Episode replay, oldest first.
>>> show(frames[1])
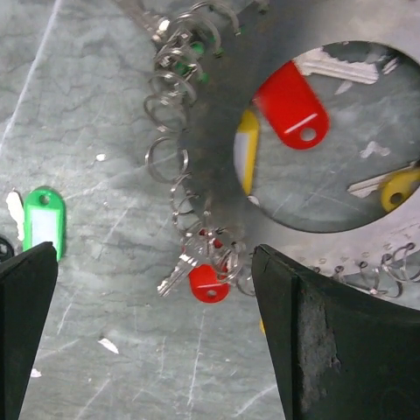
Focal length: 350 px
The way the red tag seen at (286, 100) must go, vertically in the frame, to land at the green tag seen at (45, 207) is down.
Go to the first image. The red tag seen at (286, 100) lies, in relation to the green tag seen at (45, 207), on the right side of it in the image.
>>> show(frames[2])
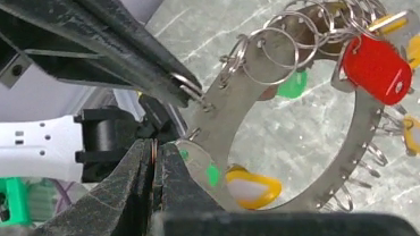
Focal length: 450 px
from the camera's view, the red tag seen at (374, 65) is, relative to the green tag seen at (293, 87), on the right.
